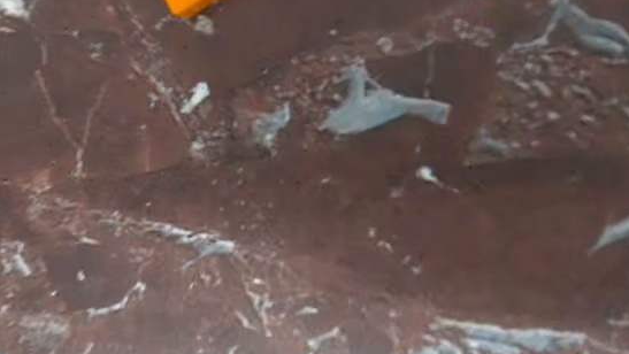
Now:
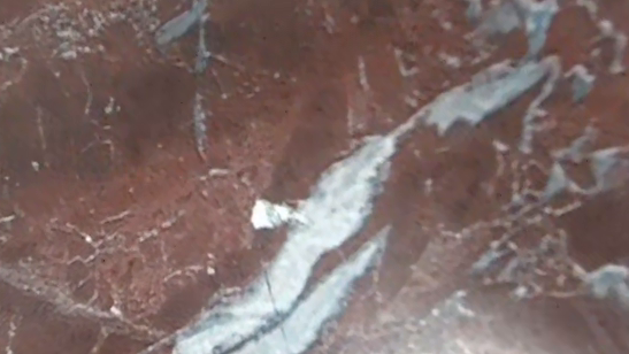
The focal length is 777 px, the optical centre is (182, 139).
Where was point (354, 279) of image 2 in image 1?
out of view
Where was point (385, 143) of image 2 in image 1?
out of view
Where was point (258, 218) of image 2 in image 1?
out of view
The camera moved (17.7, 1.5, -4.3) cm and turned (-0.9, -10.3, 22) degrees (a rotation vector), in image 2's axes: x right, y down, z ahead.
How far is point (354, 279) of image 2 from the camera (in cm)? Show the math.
Match in image 1: out of view, so can't triangulate
Depth by eye ~ 14.9 cm
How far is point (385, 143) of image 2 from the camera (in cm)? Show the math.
Match in image 1: out of view, so can't triangulate
Depth by eye ~ 14.3 cm
